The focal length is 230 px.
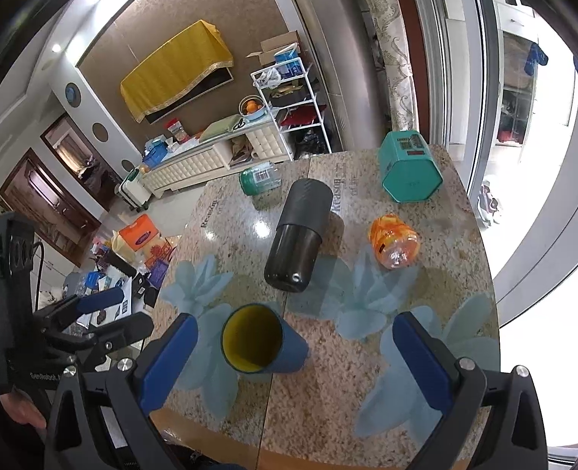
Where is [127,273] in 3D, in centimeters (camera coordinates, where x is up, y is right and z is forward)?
(-19.2, -86.7, 102.3)

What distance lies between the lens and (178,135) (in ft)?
6.551

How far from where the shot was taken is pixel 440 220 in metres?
0.335

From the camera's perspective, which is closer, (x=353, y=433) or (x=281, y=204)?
(x=353, y=433)

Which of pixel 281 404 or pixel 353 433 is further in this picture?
pixel 281 404

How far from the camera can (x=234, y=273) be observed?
0.427 m

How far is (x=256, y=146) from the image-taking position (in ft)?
5.863

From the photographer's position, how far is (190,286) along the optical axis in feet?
1.482

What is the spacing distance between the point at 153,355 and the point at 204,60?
1.963 m

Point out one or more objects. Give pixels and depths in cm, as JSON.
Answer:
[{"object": "cup", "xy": [260, 340], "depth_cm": 27.9}, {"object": "green bottle", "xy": [258, 178], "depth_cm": 48.9}, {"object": "black flask", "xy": [296, 238], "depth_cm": 33.5}, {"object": "orange packet", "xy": [393, 241], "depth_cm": 28.0}]

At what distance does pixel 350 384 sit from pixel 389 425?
0.268 ft

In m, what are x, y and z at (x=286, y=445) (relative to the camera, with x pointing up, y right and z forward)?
(-0.285, -0.006, 0.220)

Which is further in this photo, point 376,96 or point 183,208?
point 183,208

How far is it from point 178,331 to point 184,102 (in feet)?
7.306

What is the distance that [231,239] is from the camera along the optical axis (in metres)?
0.483

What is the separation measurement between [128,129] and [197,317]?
2.641 meters

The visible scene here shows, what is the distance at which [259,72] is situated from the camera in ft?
3.846

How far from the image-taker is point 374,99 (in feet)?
4.008
